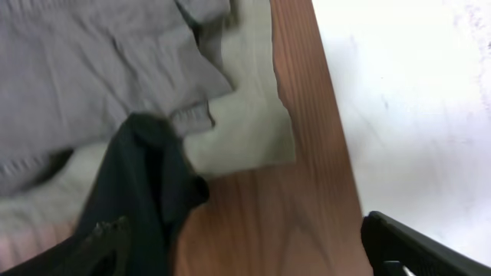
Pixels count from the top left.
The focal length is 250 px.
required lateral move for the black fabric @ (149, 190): left
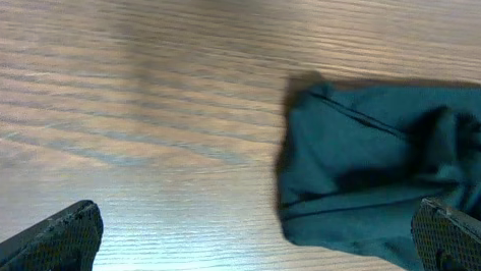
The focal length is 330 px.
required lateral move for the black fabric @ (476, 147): right
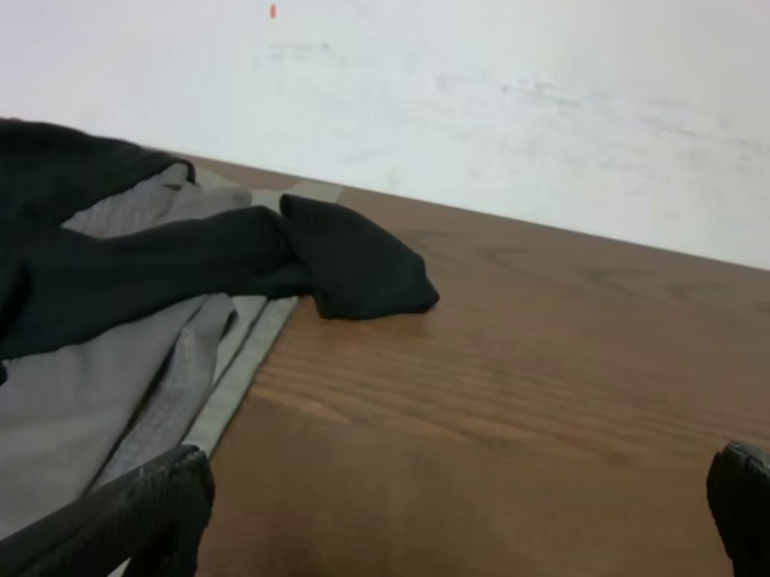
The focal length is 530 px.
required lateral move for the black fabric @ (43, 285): left
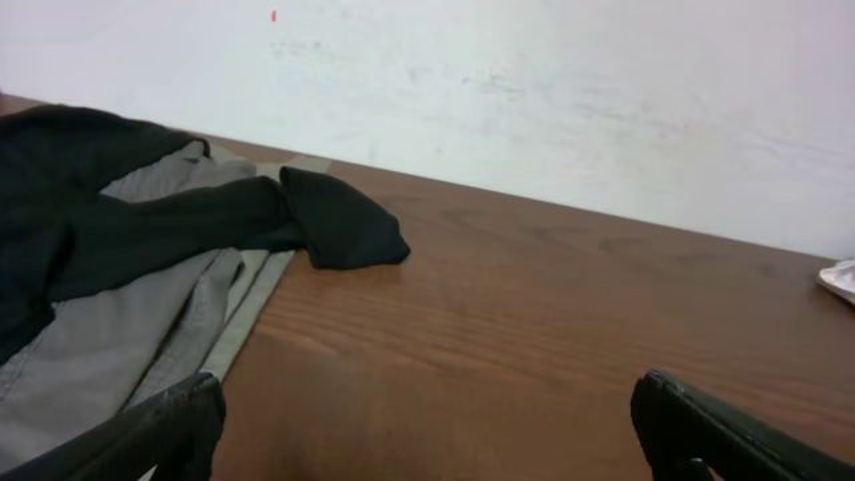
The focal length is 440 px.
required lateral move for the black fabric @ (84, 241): left
